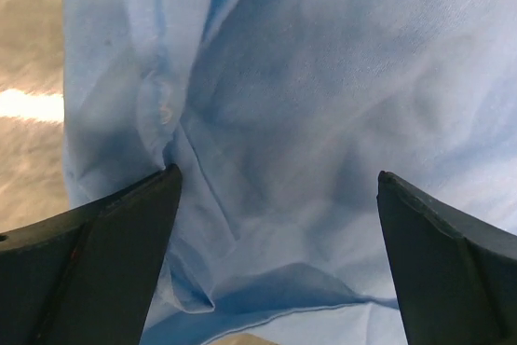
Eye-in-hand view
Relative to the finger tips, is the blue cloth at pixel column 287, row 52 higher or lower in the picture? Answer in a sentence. The blue cloth at pixel column 287, row 52 is higher in the picture.
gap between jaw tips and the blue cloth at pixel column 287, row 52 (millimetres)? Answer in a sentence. I estimate 51 millimetres.
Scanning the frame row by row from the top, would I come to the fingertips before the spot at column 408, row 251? Yes.
